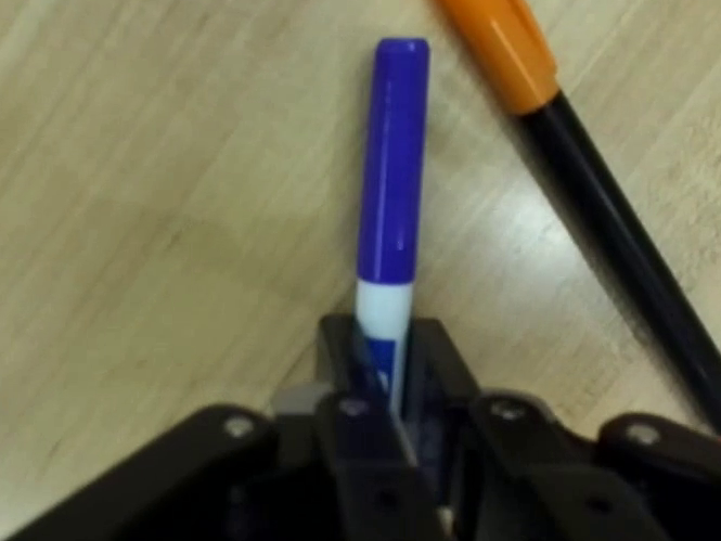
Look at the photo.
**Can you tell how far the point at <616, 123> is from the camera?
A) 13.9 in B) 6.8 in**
B

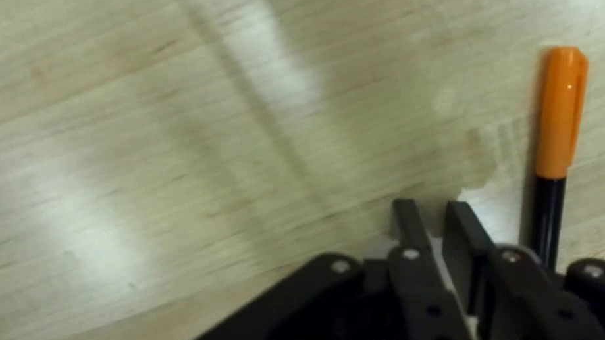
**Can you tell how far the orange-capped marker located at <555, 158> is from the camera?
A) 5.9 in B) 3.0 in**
A

